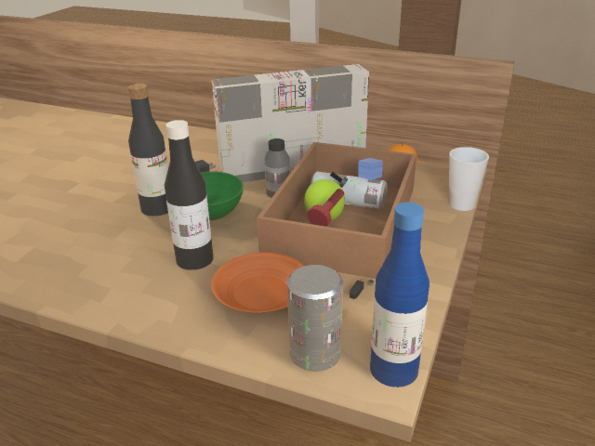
Please report the distance between the lens and the can at (315, 317). Answer in inches.
=> 26.8 inches
Depth-wise, which is further back, the bolt at (323, 213) or the bottle at (400, 303)?
=> the bolt
what depth is the point at (209, 180) at
Answer in inches.
=> 43.2 inches
does the point at (125, 173) exceed 75 inches in distance from the camera
Yes or no?
=> no
Now find how far the point at (318, 157) is from the bottle at (400, 303). Answer in inches.
=> 22.0 inches
Estimate the camera's range to the point at (271, 141). Answer in inches.
=> 42.2 inches
Depth ordering question: the point at (335, 137) in front of the point at (414, 402) relative to the camera? Yes or no?
=> no
